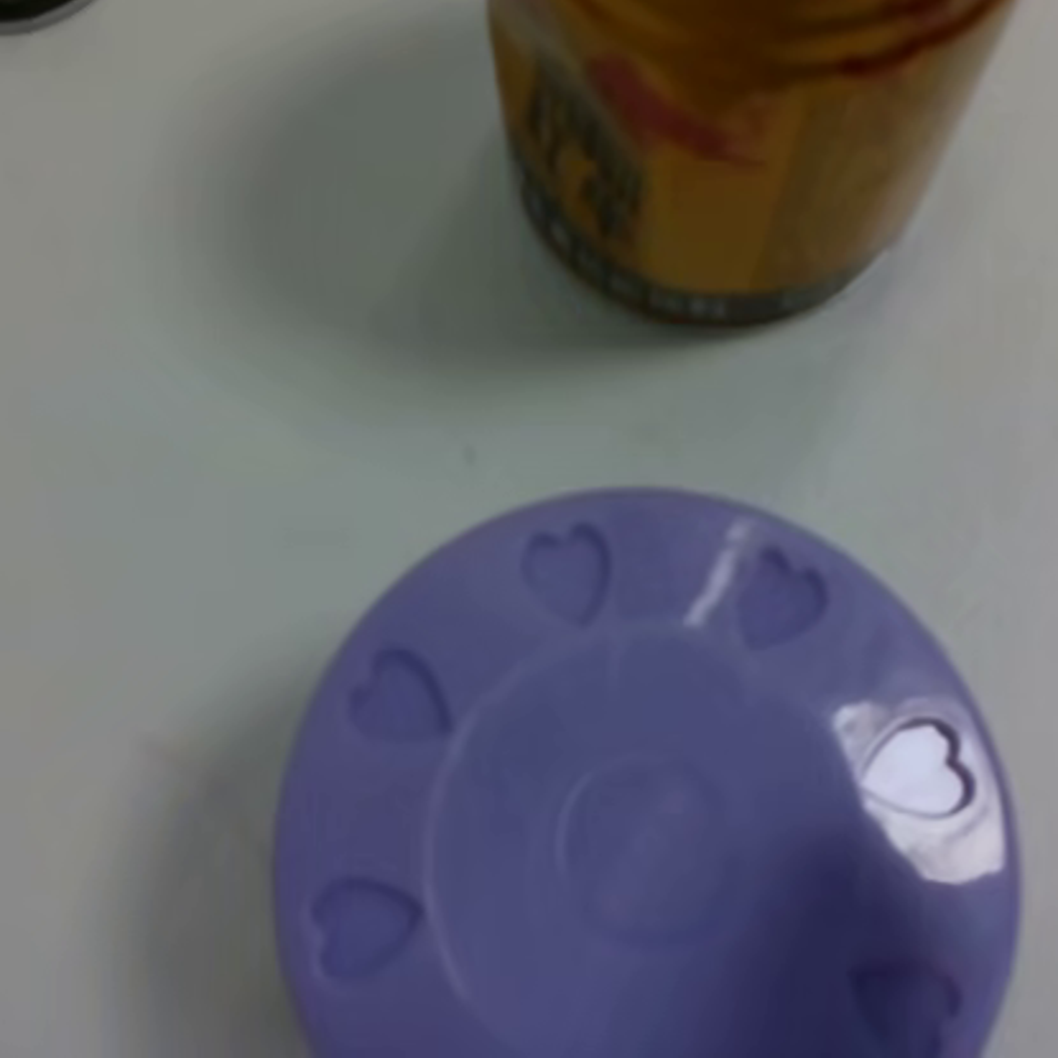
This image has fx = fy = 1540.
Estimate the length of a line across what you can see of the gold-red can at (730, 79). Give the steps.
True size ≈ 6.1 cm
Edge pixels: (498, 79), (975, 79)
Size in pixels = 975 − 498 = 477 px
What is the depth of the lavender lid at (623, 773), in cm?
15.7
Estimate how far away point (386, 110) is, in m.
0.245
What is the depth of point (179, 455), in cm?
22.8
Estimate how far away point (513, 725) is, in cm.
16.0
